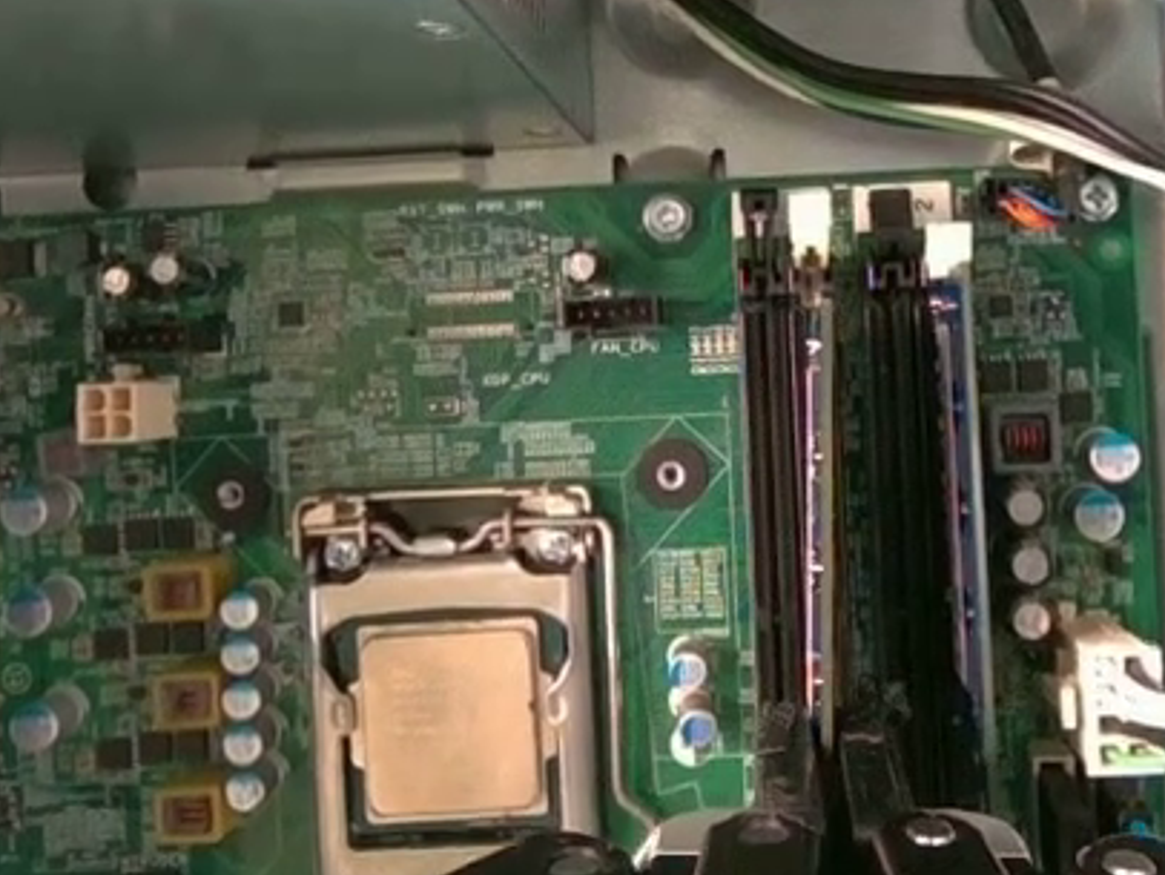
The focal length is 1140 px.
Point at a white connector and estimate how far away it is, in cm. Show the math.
Pixel: (1103, 655)
Edge pixels: (1105, 617), (1114, 774)
Apparent size = sqrt((1114 - 1105)^2 + (774 - 617)^2) = 157 px
True size: about 2.3 cm
Distance = focal length * true size / apparent size = 1140 * 2.3 / 157 = 16.7 cm
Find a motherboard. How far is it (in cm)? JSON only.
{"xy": [311, 546], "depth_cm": 19.0}
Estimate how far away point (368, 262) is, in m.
0.195
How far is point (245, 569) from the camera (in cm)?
19.2
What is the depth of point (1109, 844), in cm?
9.8
